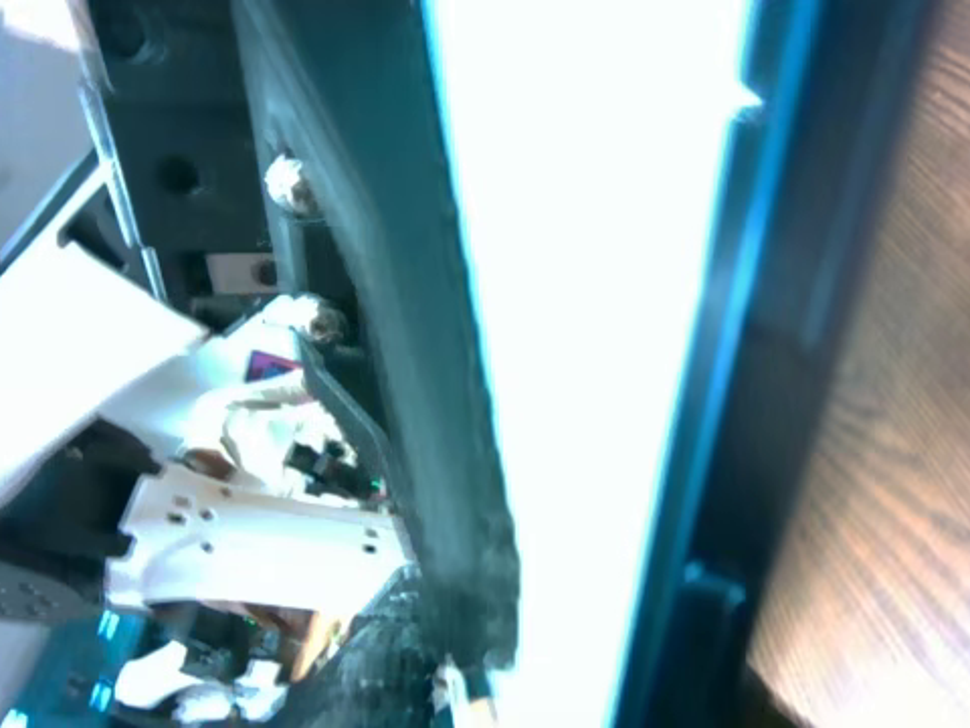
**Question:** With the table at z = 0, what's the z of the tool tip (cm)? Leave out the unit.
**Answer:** 26.0

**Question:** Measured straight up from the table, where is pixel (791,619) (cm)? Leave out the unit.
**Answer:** 0.0

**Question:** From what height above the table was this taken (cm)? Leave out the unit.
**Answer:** 29.9

